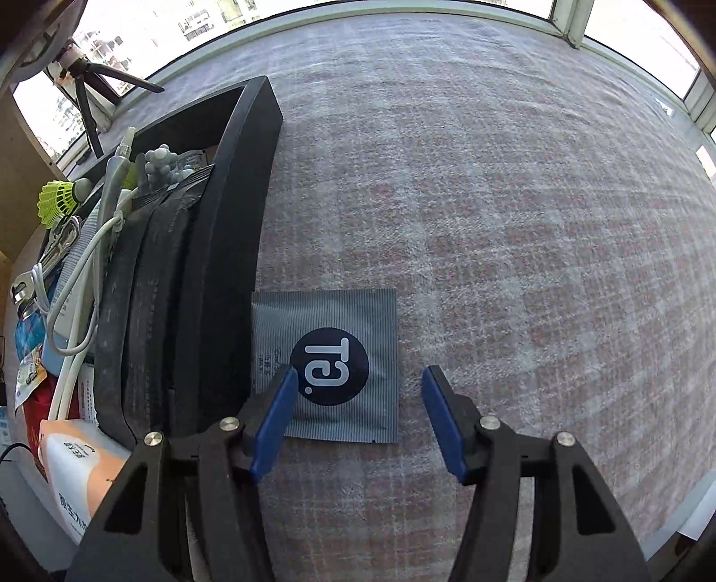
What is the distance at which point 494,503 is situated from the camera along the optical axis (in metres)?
0.044

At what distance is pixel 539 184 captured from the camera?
0.138 m

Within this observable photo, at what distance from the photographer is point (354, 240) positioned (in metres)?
0.142

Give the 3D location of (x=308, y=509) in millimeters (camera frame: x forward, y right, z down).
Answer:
(109, -26, 108)

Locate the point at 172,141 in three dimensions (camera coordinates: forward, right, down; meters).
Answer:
(0.163, -0.155, -0.131)

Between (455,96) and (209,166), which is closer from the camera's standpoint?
(209,166)

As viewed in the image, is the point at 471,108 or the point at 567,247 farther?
the point at 471,108

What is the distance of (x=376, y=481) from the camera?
110mm

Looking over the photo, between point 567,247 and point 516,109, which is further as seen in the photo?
point 516,109

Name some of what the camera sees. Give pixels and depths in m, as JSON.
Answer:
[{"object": "long black tray", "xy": [233, 250], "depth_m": 0.119}, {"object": "bench", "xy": [514, 224], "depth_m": 0.134}, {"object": "dark round logo", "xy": [331, 367], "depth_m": 0.125}]

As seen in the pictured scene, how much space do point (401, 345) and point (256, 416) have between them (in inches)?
2.86

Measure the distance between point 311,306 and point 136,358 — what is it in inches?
3.46

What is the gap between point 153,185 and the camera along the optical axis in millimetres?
125

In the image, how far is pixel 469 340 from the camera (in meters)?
0.122

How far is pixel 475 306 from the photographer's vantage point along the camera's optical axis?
0.126 m

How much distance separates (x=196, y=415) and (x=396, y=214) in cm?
13.4

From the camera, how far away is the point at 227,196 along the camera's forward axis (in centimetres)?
11.1

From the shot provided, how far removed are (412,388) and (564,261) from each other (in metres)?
0.112
